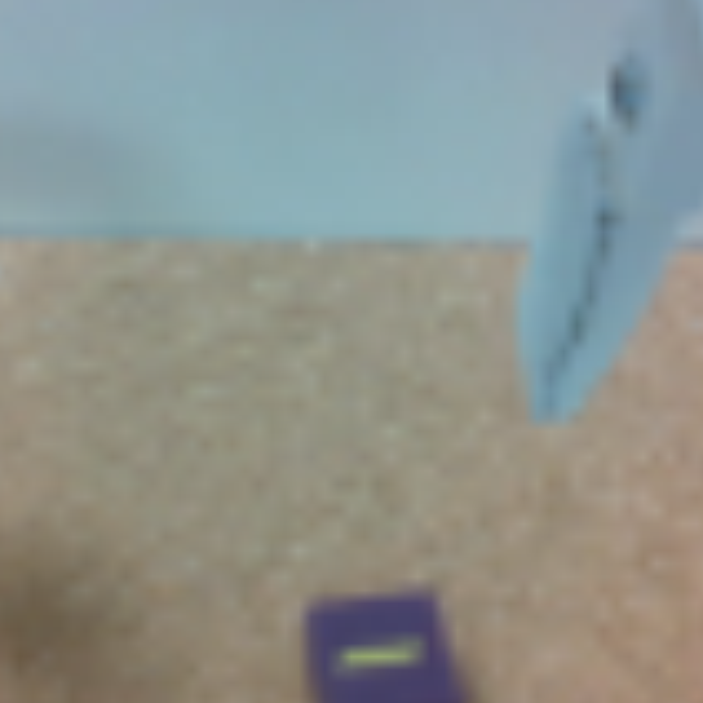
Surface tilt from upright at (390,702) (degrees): 87 degrees
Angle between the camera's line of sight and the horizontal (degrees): 48 degrees
